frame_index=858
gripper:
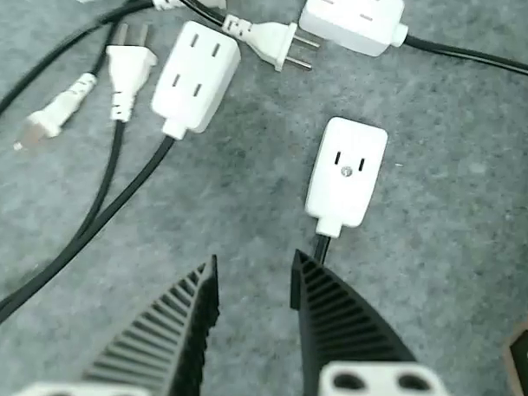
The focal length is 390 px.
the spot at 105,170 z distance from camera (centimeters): 19.9
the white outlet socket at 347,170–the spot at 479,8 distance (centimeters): 11.1
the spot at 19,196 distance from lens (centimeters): 19.8
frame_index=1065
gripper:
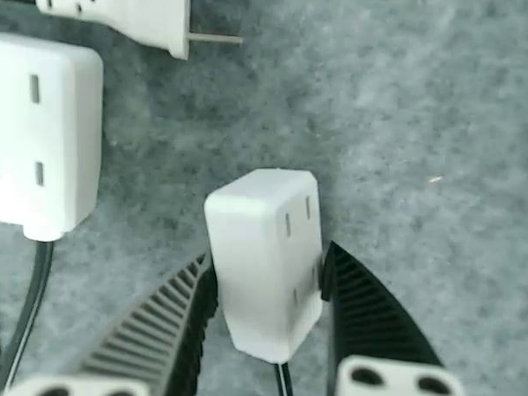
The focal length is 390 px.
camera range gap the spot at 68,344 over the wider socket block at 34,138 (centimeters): 5.4
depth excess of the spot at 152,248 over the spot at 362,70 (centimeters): 2.2
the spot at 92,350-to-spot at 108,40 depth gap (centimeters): 3.1
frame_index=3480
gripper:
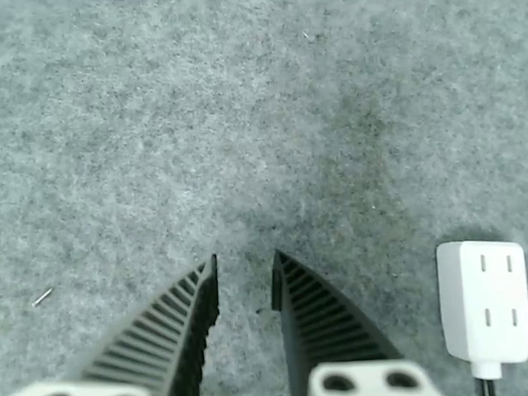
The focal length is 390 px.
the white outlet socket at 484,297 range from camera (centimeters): 14.3
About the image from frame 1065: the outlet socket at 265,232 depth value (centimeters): 9.7
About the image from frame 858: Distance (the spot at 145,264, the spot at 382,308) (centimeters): 12.3
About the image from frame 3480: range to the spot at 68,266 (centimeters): 14.1
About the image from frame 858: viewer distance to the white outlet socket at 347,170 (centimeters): 19.3
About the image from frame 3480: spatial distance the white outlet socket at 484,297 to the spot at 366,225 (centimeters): 4.7
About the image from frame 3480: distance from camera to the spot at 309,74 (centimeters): 14.8
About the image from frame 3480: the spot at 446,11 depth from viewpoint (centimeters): 15.0
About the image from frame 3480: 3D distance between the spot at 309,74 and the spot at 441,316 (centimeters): 10.7
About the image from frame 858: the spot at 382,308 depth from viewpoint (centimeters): 20.5
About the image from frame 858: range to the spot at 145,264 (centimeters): 20.0
